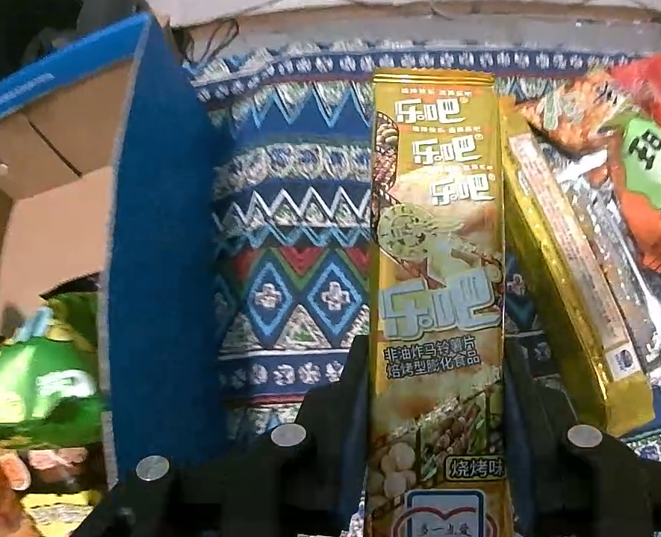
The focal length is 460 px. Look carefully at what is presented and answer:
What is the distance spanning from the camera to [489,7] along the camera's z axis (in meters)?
0.792

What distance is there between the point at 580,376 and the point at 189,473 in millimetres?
205

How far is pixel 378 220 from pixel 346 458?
0.209 ft

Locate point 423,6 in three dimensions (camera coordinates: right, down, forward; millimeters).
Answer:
(167, -529, 806)

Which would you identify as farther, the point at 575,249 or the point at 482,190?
the point at 575,249

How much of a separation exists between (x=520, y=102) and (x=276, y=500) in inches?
11.65

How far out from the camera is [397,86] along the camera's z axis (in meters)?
0.140

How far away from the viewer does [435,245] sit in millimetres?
115

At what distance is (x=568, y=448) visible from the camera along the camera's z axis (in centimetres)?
7.0

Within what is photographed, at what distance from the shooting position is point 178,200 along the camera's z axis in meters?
0.229

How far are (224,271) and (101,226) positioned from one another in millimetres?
121

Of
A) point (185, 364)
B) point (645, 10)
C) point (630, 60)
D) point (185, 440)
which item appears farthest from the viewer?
point (645, 10)

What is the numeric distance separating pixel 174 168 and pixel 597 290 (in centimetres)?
23.3

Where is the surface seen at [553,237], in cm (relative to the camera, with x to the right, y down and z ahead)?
(12.0, -1.6, 22.6)

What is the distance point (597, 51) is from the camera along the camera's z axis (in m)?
0.280

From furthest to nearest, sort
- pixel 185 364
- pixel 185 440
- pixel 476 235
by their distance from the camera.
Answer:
1. pixel 185 364
2. pixel 185 440
3. pixel 476 235

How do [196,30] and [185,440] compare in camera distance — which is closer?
[185,440]

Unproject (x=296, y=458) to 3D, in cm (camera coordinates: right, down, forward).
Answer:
(-0.8, 3.5, 8.1)

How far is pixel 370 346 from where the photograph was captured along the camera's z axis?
0.363ft

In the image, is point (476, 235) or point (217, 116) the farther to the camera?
point (217, 116)

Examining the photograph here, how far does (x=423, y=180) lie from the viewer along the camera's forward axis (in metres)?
0.124

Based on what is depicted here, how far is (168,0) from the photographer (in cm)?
79.4

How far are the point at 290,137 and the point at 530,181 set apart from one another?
149mm
